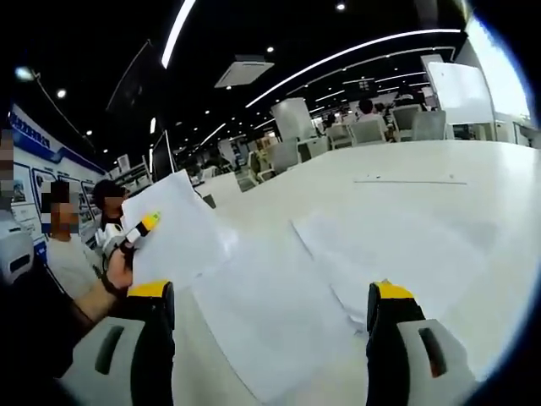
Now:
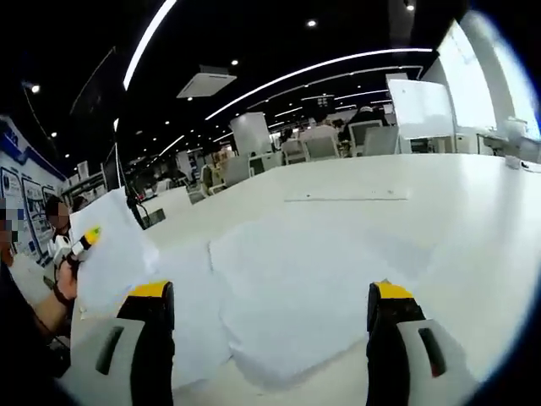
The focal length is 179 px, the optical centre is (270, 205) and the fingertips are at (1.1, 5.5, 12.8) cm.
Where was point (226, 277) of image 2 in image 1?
[324, 259]
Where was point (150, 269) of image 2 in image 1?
[228, 253]
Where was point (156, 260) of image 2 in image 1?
[234, 244]
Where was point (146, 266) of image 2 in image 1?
[224, 250]
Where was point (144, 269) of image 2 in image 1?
[218, 254]
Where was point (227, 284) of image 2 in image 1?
[329, 265]
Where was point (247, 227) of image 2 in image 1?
[328, 209]
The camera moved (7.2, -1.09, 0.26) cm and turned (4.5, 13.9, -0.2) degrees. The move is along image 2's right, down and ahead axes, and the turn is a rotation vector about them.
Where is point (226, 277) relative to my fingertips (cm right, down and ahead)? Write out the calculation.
Same point in image 1: (324, 259)
Lens distortion: too large to triangulate
Depth ≈ 21.3 cm
Right of the camera ≈ -5.8 cm
Down from the camera ≈ 9.4 cm
Offset = (right, down, depth) - fingertips = (-5.8, 9.4, 21.3) - (1.1, 5.5, 12.8) = (-6.9, 3.9, 8.5) cm
Between the fingers? no
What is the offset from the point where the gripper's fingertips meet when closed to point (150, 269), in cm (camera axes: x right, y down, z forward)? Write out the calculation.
Same point in image 1: (228, 253)
Lens distortion: too large to triangulate
Depth ≈ 24.5 cm
Right of the camera ≈ -21.2 cm
Down from the camera ≈ 11.2 cm
Offset = (right, down, depth) - fingertips = (-21.2, 11.2, 24.5) - (1.1, 5.5, 12.8) = (-22.3, 5.7, 11.7) cm
Between the fingers? no
